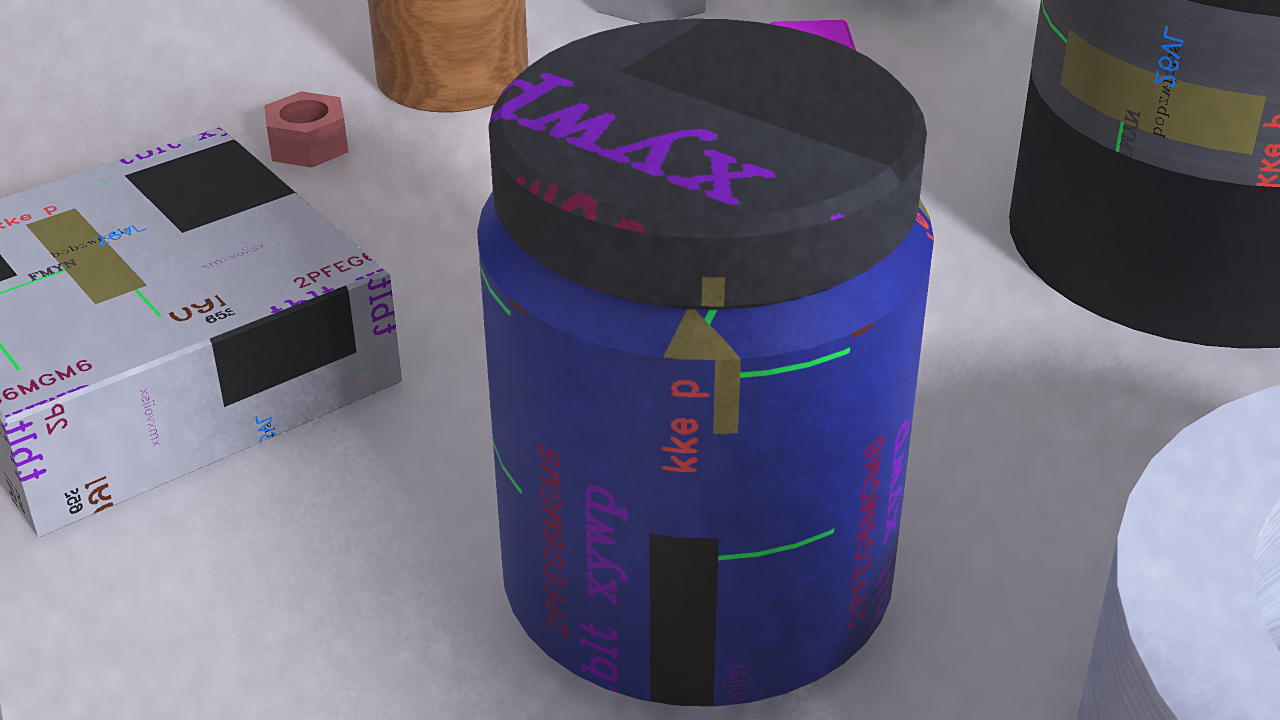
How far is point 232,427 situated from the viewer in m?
0.33

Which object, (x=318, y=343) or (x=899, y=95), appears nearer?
(x=899, y=95)

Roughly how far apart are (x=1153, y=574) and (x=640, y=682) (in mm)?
83

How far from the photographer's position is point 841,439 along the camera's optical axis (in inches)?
9.65

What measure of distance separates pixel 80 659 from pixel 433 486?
0.07 m

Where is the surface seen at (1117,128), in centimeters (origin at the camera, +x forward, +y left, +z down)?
(34.3, -9.8, -4.7)

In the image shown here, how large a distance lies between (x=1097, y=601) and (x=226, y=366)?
167 mm

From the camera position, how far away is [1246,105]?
1.067 feet

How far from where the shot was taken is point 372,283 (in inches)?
13.05

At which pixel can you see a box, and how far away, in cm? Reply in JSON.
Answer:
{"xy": [172, 324], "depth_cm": 31.8}

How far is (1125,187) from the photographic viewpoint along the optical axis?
348 mm

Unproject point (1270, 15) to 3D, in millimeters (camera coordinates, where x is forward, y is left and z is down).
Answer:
(314, -118, -65)

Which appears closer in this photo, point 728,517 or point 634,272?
point 634,272

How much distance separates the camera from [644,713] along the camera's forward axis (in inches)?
10.93

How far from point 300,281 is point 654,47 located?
0.10 meters

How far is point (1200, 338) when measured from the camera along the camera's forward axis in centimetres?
35.8

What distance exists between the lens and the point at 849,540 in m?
0.26

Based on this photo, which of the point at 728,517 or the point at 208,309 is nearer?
the point at 728,517
